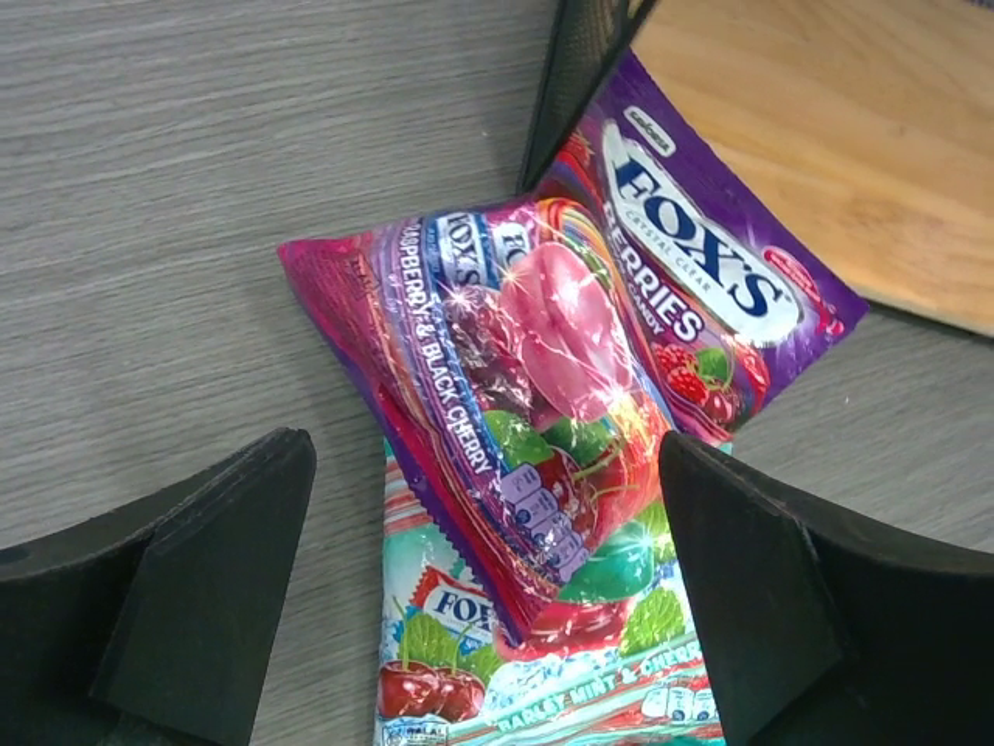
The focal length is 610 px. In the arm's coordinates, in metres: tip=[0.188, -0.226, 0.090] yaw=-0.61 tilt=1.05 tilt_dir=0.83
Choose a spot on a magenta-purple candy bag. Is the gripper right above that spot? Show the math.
Magenta-purple candy bag: pixel (513, 390)
Where the gripper would land: (468, 453)
Offset right in the image ≈ 0.012 m
Offset up in the image ≈ 0.017 m
Image right, in the arm's axes = (cos(yaw), sin(yaw)) = (cos(-0.61), sin(-0.61)) = (0.820, -0.573)
Image up, in the arm's axes = (-sin(yaw), cos(yaw)) = (0.573, 0.820)
Move = offset right × image right + offset up × image up = 0.012 × (0.820, -0.573) + 0.017 × (0.573, 0.820) = (0.020, 0.007) m
Target = tip + move = (0.188, -0.226) + (0.020, 0.007) = (0.208, -0.219) m
Distance to move = √(0.020² + 0.007²) = 0.021 m
Lined up (within 0.02 m)? 0.021 ≥ 0.02, so no
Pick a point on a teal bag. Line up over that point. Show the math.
Teal bag: pixel (513, 684)
Where the gripper would land: (468, 453)
Offset right in the image ≈ 0.021 m
Offset up in the image ≈ -0.072 m
Image right, in the arm's axes = (cos(yaw), sin(yaw)) = (cos(-0.61), sin(-0.61)) = (0.820, -0.573)
Image up, in the arm's axes = (-sin(yaw), cos(yaw)) = (0.573, 0.820)
Move = offset right × image right + offset up × image up = 0.021 × (0.820, -0.573) + (-0.072) × (0.573, 0.820) = (-0.024, -0.071) m
Target = tip + move = (0.188, -0.226) + (-0.024, -0.071) = (0.164, -0.297) m
Distance to move = √((-0.024)² + (-0.071)²) = 0.075 m
Already lined up (within 0.02 m)? 0.075 ≥ 0.02, so no
